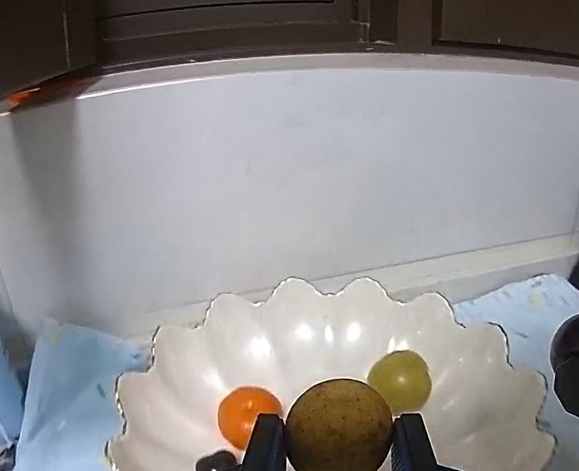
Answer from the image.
farther target (pixel (118, 58), pixel (92, 98)) ... Pixel (118, 58).
camera-to-pixel (21, 195) distance ... 14 inches.
Distance (pixel (21, 195), pixel (92, 98)) ... 4 inches.
which farther pixel (92, 442) vs pixel (230, 286) ... Pixel (230, 286).
pixel (212, 438)-to-pixel (333, 225) depth gap ... 4 inches.
pixel (92, 442)–pixel (212, 438) distance ... 4 inches.
